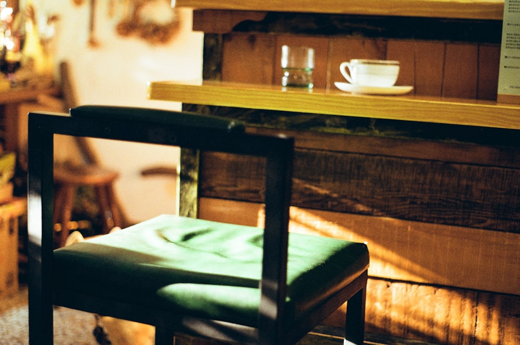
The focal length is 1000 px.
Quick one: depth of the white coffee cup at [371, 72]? From the viewpoint of this photo, the white coffee cup at [371, 72] is 193.2 centimeters away.
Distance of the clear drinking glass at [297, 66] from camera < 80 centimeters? Nope.
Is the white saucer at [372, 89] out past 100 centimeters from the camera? Yep.
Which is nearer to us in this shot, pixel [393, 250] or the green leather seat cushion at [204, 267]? Of pixel [393, 250] and the green leather seat cushion at [204, 267], the camera is closer to the green leather seat cushion at [204, 267].
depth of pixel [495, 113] Seen from the camera, pixel [495, 113] lies at a depth of 175.4 centimeters.
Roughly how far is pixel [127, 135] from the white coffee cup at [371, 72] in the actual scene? Pixel [127, 135] and the white coffee cup at [371, 72] sit about 62.2 centimeters from each other.
